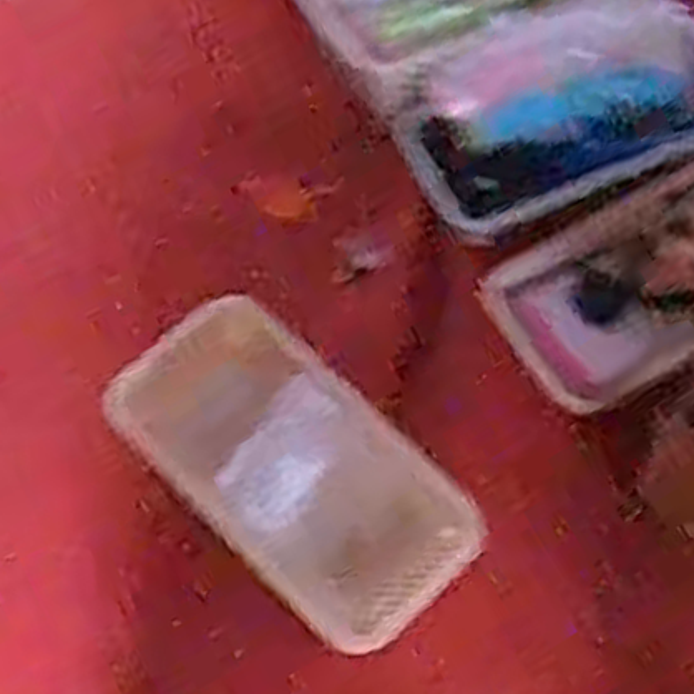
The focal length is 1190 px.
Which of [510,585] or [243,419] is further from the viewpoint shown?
[243,419]

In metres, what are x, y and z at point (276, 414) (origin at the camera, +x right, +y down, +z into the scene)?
(-0.050, 0.048, 0.856)

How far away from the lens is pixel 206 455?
84.3cm

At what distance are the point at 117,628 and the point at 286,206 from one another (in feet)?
1.08

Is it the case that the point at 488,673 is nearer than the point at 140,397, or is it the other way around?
the point at 488,673

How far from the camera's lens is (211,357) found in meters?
0.86

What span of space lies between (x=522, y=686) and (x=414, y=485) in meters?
0.15

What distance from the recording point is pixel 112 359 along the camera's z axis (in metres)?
0.88

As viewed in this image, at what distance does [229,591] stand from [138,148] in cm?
33.5

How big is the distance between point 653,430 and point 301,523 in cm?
24.6

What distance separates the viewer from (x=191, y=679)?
0.80 m

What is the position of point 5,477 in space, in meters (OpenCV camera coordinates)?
(-0.241, 0.092, 0.856)

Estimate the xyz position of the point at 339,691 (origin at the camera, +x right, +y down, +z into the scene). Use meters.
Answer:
(-0.005, 0.223, 0.780)

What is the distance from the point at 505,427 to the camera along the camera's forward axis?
2.713ft

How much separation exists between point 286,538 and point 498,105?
36.5cm

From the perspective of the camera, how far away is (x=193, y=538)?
832 millimetres

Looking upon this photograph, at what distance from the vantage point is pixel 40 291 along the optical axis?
88.7 cm

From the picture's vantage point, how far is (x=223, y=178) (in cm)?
91.1

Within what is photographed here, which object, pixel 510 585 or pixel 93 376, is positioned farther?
pixel 93 376

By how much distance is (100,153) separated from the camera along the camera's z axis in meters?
0.90

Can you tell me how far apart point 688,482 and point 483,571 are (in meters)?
0.15
